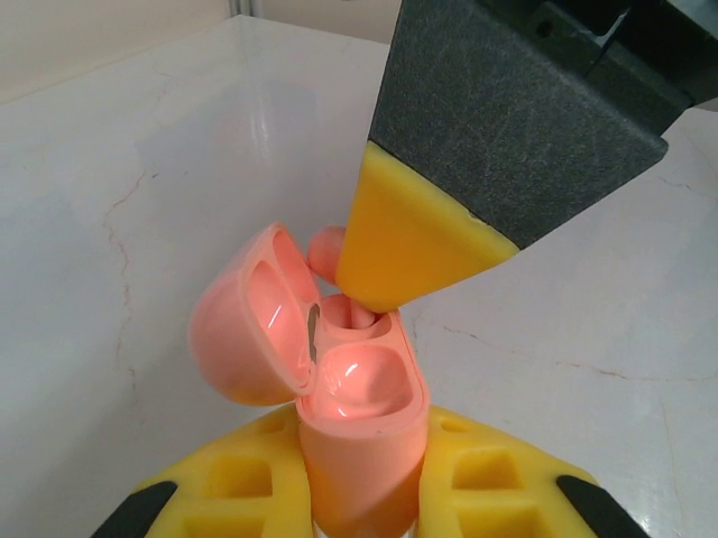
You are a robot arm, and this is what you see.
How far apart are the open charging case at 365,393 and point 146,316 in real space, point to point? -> 21.9 centimeters
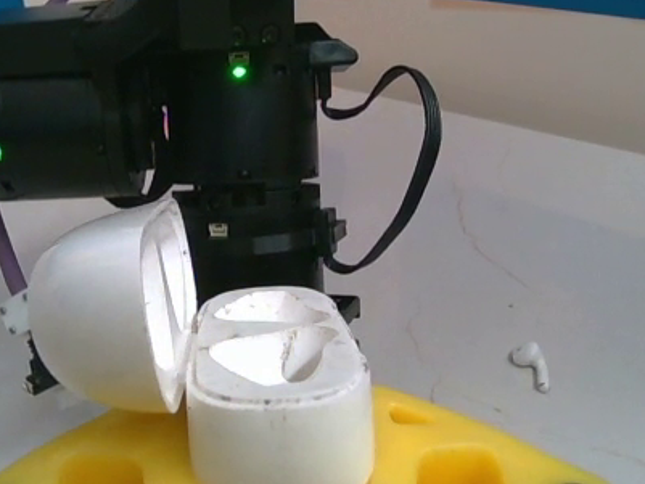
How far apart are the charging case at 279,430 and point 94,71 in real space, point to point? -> 17.6 centimeters
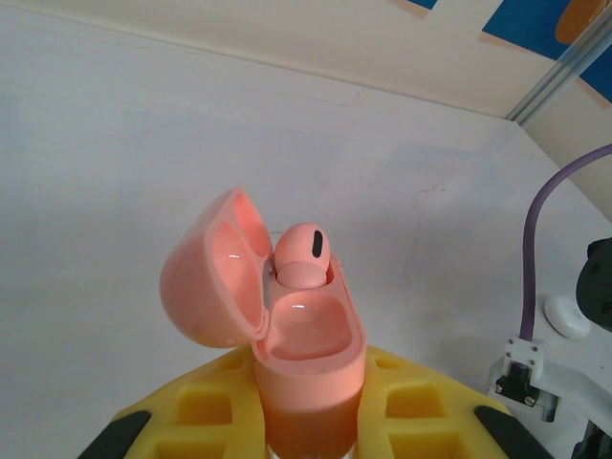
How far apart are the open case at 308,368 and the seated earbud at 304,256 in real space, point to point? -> 3.2 centimeters
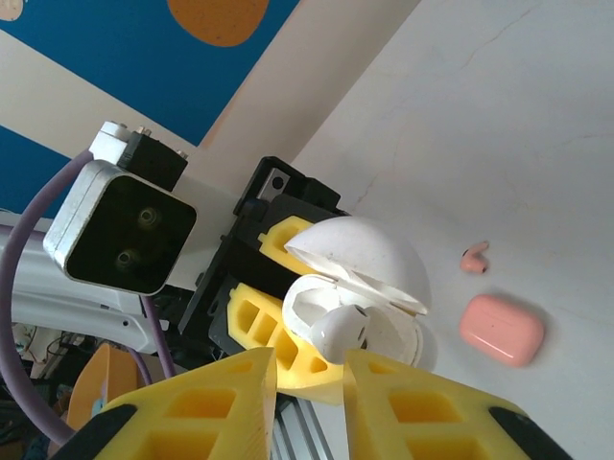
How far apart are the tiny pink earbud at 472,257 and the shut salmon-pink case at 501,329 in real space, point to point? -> 7.2 centimeters
